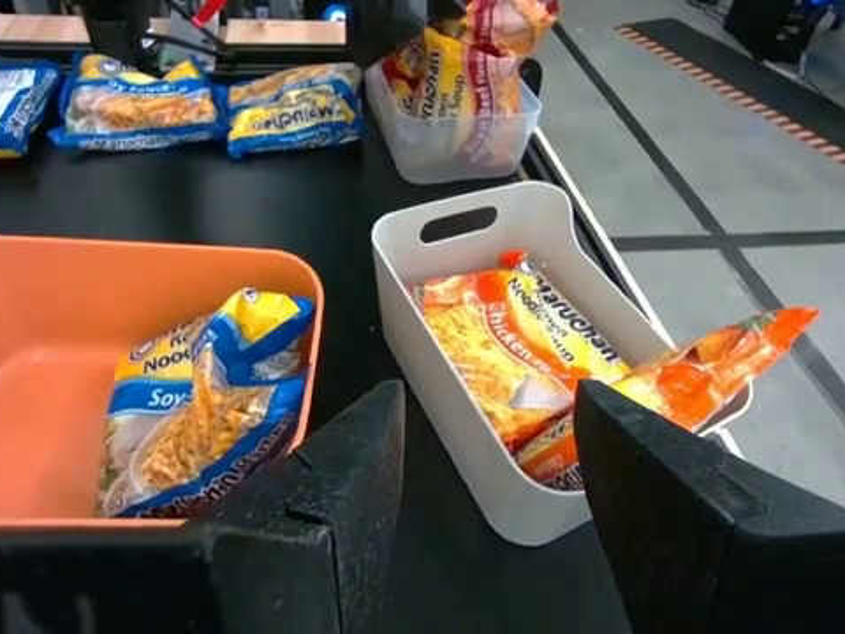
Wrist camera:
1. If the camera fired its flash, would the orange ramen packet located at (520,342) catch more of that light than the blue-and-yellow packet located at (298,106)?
Yes
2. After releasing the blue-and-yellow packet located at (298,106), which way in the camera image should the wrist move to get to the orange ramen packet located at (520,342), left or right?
Right
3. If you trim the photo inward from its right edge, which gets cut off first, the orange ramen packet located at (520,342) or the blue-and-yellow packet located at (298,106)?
The orange ramen packet
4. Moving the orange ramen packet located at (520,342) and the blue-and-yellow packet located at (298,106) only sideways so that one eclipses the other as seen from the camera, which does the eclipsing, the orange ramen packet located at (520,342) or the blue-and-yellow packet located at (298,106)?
The orange ramen packet
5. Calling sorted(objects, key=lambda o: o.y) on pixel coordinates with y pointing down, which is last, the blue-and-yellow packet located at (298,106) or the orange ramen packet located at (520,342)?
The orange ramen packet
